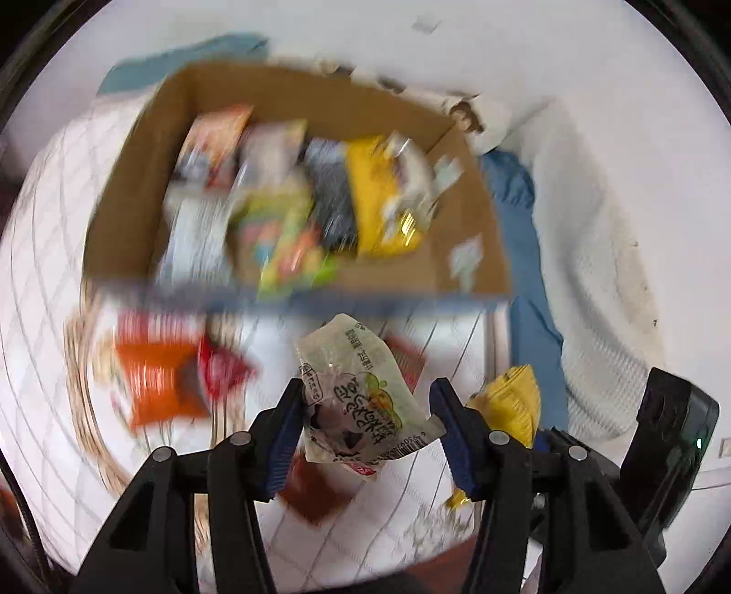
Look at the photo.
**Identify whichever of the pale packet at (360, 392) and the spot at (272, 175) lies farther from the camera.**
The spot at (272, 175).

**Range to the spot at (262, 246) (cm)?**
22.7 cm.

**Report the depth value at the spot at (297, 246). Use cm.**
24.1 cm.

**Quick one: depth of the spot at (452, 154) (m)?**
0.304 m.

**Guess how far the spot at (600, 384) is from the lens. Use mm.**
765 mm.

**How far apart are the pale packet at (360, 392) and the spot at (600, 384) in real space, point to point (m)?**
1.137 m.

